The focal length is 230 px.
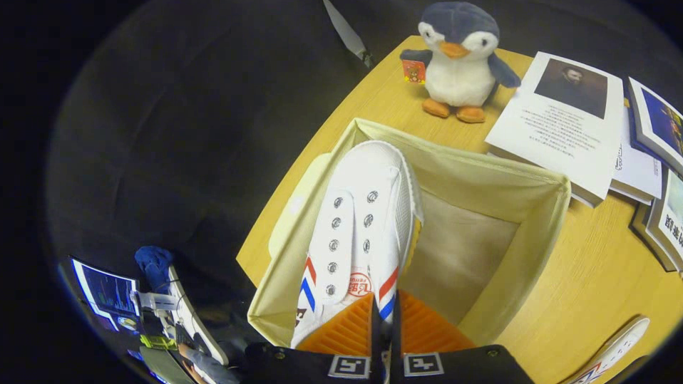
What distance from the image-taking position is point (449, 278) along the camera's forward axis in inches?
10.41

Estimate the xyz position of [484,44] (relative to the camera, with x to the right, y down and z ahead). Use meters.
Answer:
(0.146, -0.197, 0.175)

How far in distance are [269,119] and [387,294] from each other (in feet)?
2.46

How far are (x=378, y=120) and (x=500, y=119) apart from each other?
24.5 cm

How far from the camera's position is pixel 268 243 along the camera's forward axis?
47.0 cm

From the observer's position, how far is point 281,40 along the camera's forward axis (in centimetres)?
56.2

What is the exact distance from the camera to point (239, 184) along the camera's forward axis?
0.79 m

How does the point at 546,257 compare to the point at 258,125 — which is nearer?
the point at 546,257

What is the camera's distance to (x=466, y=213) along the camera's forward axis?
0.919 ft

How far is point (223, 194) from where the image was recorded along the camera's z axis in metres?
0.77

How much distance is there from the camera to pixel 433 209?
0.31m

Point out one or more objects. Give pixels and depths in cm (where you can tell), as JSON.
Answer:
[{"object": "open storage box", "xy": [536, 235], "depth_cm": 13.5}, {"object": "table", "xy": [585, 291]}]

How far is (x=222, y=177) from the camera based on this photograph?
73.5 cm

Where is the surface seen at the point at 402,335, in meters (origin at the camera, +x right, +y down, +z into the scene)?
(0.024, 0.074, 0.084)

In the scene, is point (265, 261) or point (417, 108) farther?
point (265, 261)

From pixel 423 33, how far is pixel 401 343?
335mm

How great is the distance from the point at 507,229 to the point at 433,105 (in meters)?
0.25

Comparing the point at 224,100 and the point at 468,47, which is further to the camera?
the point at 224,100
